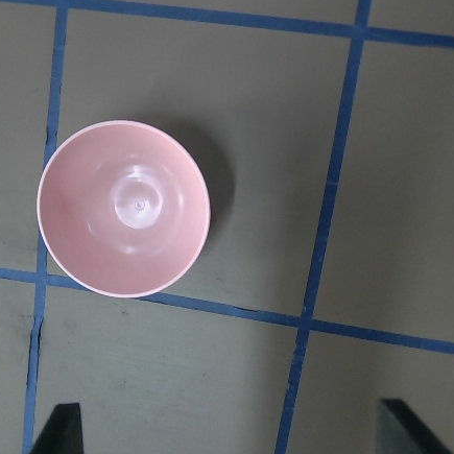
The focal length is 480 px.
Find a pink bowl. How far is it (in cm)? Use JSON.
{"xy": [123, 206], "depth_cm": 41.5}
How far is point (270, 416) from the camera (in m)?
0.437
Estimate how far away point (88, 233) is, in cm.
41.2
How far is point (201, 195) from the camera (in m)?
0.363
